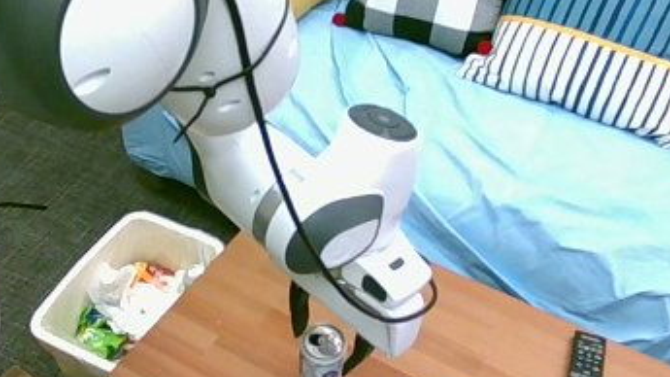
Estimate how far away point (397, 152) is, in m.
0.69
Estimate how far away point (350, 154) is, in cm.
68.6
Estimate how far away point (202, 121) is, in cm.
50.3
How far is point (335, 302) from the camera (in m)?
0.86
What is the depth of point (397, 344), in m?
0.81
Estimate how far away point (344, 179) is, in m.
0.68
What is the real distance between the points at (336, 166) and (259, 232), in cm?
9.2
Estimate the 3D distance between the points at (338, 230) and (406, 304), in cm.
16.2
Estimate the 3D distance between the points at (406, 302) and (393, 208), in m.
0.11
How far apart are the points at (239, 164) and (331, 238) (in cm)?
11.3
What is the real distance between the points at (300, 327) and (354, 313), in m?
0.13
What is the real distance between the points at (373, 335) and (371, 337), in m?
0.005
